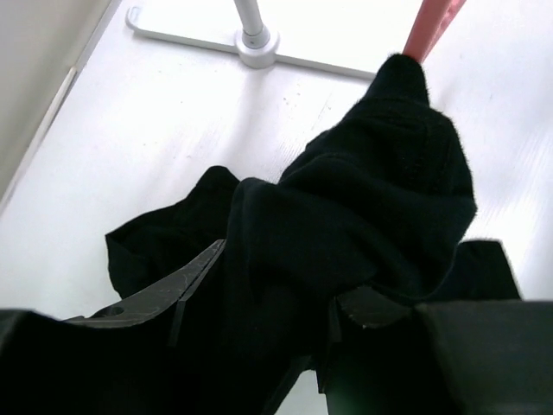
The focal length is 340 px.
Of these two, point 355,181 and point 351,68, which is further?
point 351,68

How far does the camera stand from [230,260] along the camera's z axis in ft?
0.414

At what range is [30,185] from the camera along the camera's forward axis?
468mm

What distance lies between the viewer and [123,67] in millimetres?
473

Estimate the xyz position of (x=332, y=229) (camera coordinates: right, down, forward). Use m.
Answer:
(0.017, 0.006, 0.111)

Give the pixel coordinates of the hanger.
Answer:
[432,26]

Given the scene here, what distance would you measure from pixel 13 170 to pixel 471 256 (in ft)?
2.012

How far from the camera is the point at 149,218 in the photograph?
1.388 feet

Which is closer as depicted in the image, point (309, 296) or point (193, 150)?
point (309, 296)

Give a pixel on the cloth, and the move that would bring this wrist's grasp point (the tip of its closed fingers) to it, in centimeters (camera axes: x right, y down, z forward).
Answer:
(363,199), offset (3.4, -2.1, -3.6)

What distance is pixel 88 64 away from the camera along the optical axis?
1.579ft

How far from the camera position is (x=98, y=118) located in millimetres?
468

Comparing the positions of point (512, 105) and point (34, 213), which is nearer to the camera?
point (512, 105)

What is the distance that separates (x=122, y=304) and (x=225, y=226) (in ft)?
1.063

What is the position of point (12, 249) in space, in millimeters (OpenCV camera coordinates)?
(-365, 51, 458)

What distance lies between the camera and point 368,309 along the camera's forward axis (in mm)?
74

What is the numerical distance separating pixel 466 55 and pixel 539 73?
8.6 centimetres

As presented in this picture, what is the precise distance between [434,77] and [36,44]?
523mm

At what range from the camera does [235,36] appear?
16.77 inches
